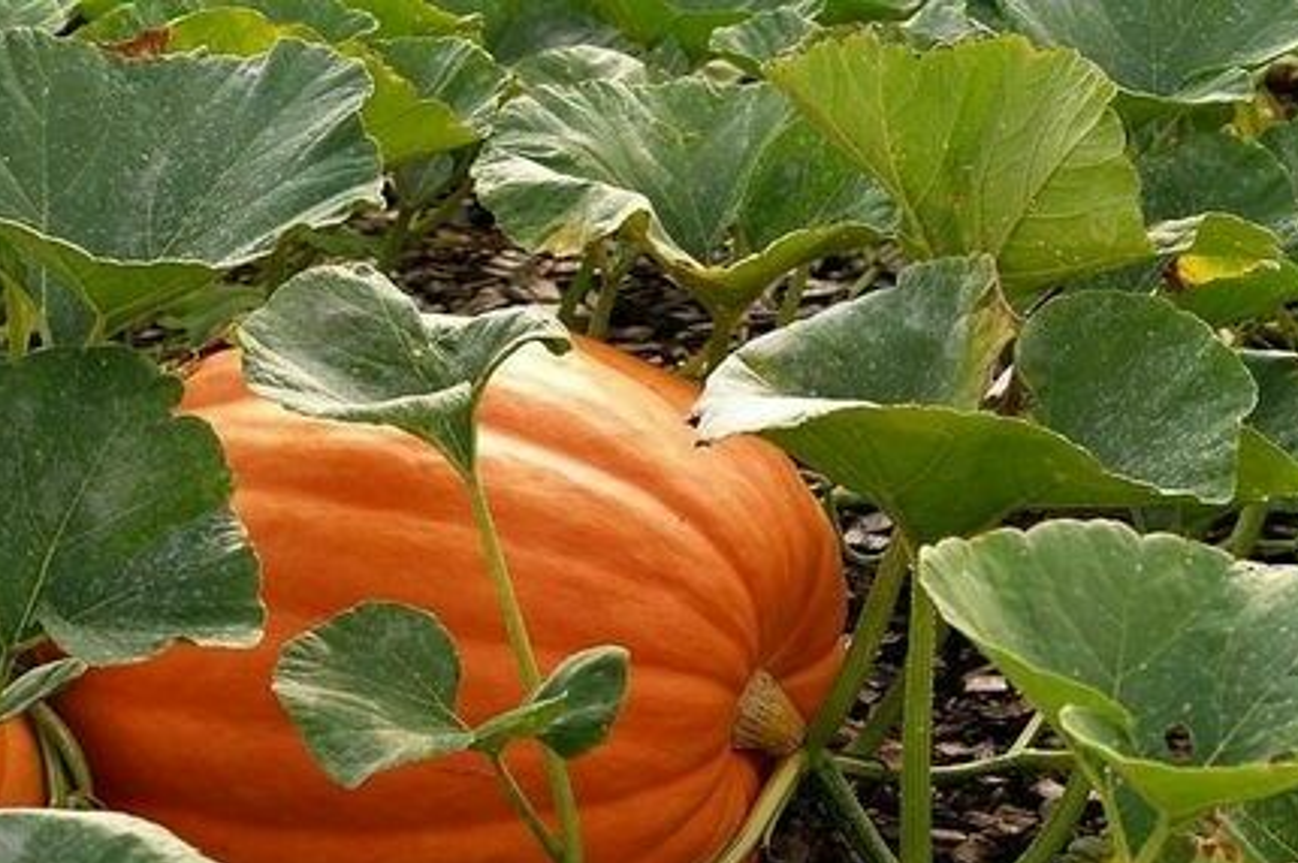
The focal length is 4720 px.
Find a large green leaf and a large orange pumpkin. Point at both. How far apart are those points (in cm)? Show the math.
Large green leaf: pixel (98, 158), depth ≈ 265.9 cm
Large orange pumpkin: pixel (581, 586), depth ≈ 274.6 cm
Offset in the image plane ≈ 36.3 cm
Depth offset = 274.6 - 265.9 = 8.7 cm
Distance = √(offset in the image plane² + depth offset²) = √(36.3² + 8.7²) = 37.3 cm
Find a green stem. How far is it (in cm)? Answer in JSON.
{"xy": [550, 764], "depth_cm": 253.9}
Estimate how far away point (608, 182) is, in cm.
287.5
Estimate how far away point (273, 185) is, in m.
2.659
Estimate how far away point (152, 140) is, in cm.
266.9
